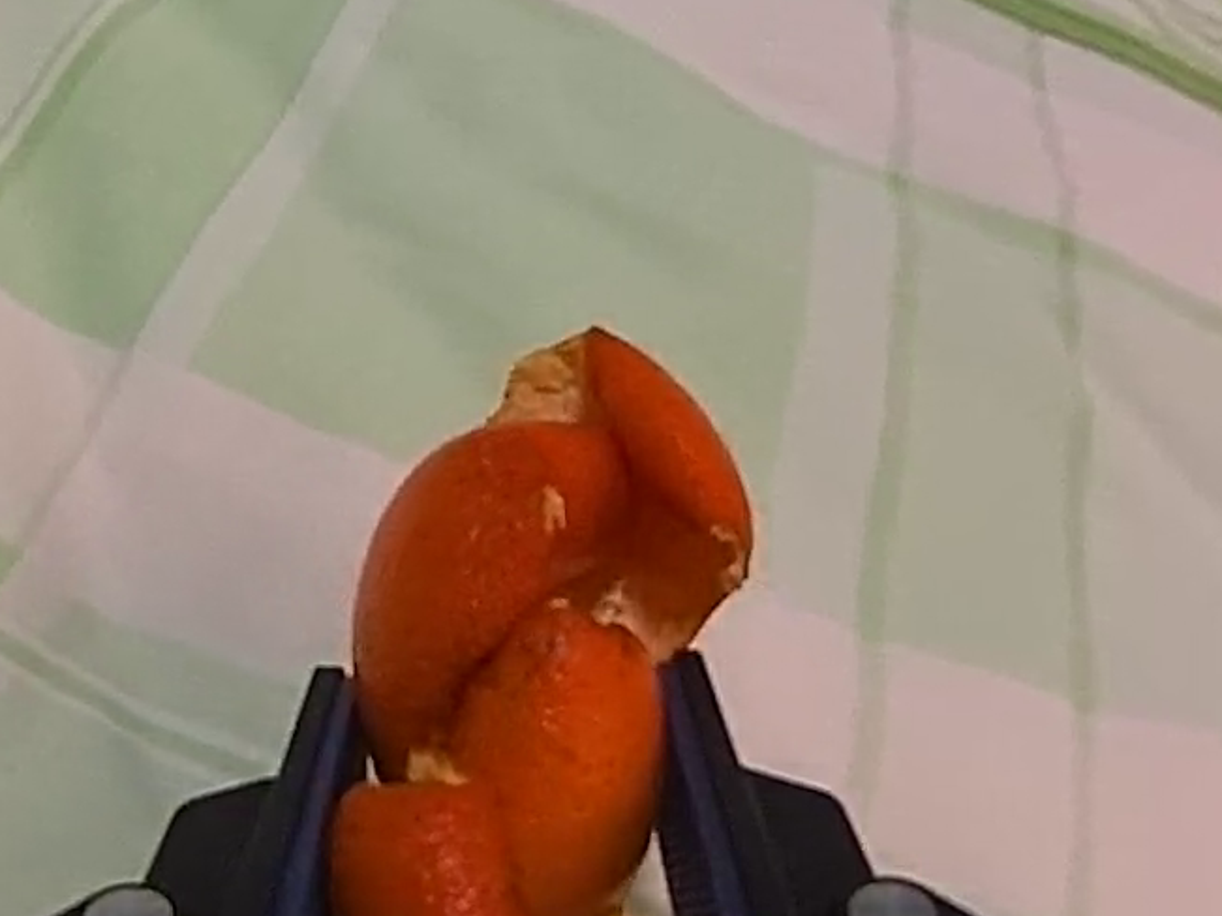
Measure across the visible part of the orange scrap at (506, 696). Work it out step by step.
Actual size ≈ 2.9 cm
Edge pixels: (353, 668), (661, 725)
Apparent size = √((661 − 353)² + (725 − 668)²) = 313 px
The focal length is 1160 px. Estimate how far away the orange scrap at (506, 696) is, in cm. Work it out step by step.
Depth = focal length × actual size / apparent size = 1160 × 2.9 / 313 = 10.7 cm
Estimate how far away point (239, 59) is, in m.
0.22
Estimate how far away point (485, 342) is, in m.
0.19
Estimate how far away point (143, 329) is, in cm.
18.0
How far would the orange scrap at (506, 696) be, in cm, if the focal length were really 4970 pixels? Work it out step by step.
Depth = focal length × actual size / apparent size = 4970 × 2.9 / 313 = 46.0 cm
